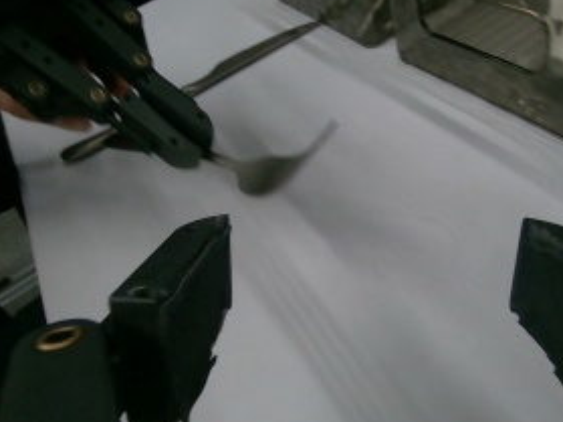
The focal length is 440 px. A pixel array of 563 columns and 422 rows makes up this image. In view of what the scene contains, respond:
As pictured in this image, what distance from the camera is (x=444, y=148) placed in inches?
9.07

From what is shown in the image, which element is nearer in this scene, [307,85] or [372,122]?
[372,122]

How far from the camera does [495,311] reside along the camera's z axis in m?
0.167

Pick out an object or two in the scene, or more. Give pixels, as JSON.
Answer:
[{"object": "fork", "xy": [275, 166]}]

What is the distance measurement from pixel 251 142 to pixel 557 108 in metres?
0.179

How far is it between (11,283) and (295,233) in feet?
4.067

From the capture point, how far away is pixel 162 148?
19.8 centimetres

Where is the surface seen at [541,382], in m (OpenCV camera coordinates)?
(0.092, 0.061, 0.146)

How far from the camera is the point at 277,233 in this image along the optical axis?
23.4cm

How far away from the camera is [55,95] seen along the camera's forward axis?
19.3 cm

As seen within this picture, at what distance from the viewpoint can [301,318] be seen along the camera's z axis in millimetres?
197

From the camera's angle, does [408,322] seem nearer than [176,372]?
No

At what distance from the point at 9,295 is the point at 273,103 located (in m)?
1.164

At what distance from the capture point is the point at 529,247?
0.293 ft

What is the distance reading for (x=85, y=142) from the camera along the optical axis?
0.350m

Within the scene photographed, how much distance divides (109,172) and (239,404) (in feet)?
0.671

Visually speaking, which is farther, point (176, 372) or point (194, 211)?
point (194, 211)

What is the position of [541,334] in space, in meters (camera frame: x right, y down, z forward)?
(0.054, 0.026, 0.086)
